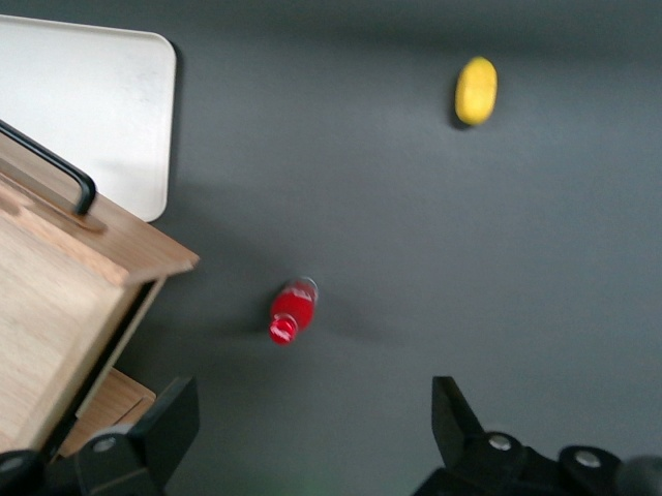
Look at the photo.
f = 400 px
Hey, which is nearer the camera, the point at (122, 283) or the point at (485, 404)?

The point at (122, 283).

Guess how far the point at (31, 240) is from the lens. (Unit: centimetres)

Roughly 32.2 centimeters.

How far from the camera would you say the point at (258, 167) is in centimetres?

Roughly 59.0 centimeters.

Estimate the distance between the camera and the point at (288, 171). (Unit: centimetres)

Roughly 59.0 centimeters.

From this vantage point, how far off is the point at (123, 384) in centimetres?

Roughly 61.6 centimeters.

